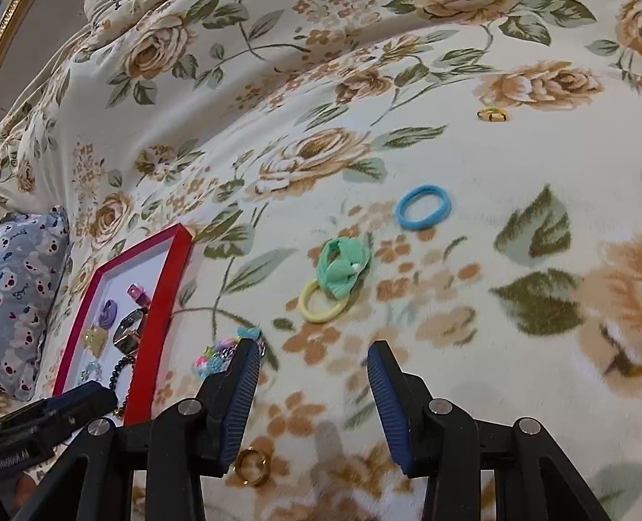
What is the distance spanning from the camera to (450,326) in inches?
6.24

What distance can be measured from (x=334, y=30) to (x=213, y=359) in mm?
512

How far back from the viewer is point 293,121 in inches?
17.00

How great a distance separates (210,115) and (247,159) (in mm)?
190

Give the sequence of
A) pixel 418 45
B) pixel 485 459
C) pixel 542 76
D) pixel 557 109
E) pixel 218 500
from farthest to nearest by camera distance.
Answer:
1. pixel 418 45
2. pixel 542 76
3. pixel 557 109
4. pixel 218 500
5. pixel 485 459

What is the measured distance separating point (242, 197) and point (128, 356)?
23.4 cm

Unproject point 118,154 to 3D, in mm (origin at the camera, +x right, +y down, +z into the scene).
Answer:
(-441, -235, 561)

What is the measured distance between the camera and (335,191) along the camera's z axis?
28.6cm

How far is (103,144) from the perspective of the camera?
54.7cm

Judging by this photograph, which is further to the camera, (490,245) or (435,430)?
(490,245)

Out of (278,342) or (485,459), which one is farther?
(278,342)

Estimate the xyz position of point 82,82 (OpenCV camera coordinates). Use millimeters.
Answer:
(-520, -401, 463)

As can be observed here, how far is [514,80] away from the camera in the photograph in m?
0.258

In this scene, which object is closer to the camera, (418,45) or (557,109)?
(557,109)

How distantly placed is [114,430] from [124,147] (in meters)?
0.681

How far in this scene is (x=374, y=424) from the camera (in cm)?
14.2

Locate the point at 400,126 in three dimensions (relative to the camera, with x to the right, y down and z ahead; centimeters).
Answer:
(8.3, -13.8, 29.8)

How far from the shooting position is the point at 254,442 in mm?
162

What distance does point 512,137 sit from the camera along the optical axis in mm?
215

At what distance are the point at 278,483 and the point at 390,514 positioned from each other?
6.4 centimetres

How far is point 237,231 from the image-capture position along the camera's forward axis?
340 mm

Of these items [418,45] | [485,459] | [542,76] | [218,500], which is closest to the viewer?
[485,459]

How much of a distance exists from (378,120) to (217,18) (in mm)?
395
